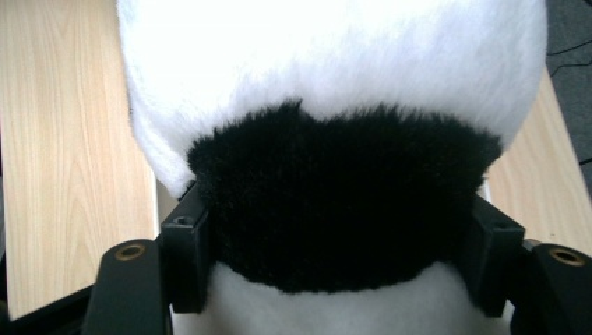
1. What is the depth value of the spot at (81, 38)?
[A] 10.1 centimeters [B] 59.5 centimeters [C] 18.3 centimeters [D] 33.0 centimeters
D
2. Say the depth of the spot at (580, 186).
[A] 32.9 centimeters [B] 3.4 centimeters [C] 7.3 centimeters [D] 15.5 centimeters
A
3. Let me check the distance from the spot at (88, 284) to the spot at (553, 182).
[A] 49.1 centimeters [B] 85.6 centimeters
A
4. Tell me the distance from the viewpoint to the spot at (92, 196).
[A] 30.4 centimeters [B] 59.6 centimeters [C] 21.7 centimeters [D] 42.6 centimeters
A
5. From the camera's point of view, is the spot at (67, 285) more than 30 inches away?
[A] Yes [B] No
B
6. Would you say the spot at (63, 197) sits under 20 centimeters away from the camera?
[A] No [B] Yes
A
